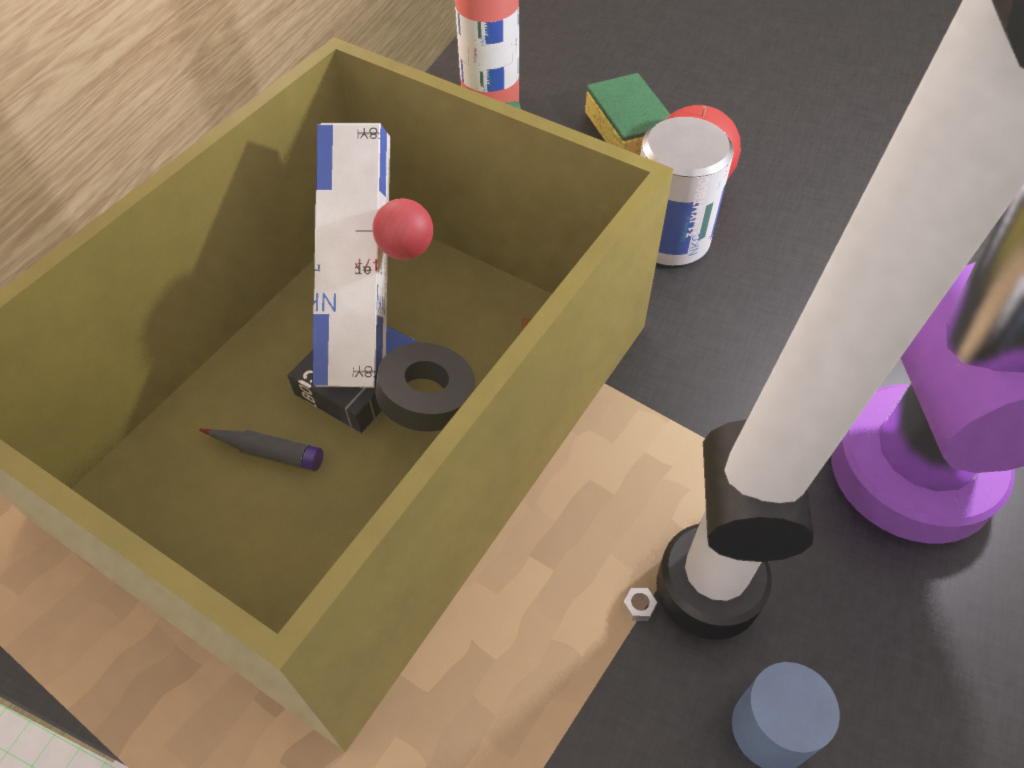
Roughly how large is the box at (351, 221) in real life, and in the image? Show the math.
Real size ≈ 19.0 cm
Edges: (348, 386), (353, 124)
Apparent size = √((353 − 348)² + (386 − 124)²) = 262 px
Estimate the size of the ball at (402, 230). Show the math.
Real size ≈ 4.1 cm
Edges: (402, 199), (402, 259)
Apparent size = 259 − 199 = 60 px
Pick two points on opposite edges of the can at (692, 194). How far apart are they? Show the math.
Real size ≈ 12.1 cm
Edges: (681, 117), (702, 256)
Apparent size = √((702 − 681)² + (256 − 117)²) = 141 px
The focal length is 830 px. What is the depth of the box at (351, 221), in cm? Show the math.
Depth = focal length × real size ÷ apparent size = 830 × 19.0 ÷ 262 = 60.2 cm
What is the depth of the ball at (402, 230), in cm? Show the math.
Depth = focal length × real size ÷ apparent size = 830 × 4.1 ÷ 60 = 56.7 cm
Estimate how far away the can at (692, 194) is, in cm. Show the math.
Depth = focal length × real size ÷ apparent size = 830 × 12.1 ÷ 141 = 71.2 cm
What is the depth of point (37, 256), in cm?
89.1
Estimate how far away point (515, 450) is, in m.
0.540
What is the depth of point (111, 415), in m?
0.620
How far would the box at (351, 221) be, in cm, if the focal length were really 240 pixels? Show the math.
Depth = focal length × real size ÷ apparent size = 240 × 19.0 ÷ 262 = 17.4 cm
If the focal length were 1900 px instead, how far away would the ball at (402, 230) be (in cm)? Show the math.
Depth = focal length × real size ÷ apparent size = 1900 × 4.1 ÷ 60 = 129.8 cm
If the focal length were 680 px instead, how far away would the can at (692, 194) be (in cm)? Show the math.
Depth = focal length × real size ÷ apparent size = 680 × 12.1 ÷ 141 = 58.4 cm
